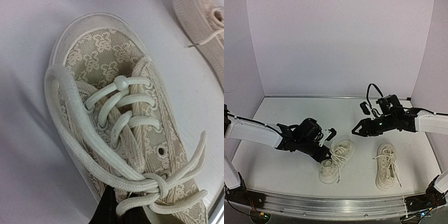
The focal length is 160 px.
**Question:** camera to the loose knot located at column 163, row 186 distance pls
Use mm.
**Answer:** approx. 77 mm

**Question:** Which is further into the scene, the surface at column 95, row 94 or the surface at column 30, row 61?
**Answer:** the surface at column 30, row 61

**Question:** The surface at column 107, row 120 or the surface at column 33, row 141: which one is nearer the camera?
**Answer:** the surface at column 107, row 120

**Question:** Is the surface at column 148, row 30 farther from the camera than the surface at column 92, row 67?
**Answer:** yep

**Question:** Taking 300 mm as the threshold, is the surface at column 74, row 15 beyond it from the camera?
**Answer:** nope

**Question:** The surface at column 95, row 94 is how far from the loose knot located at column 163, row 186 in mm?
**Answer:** approx. 69 mm

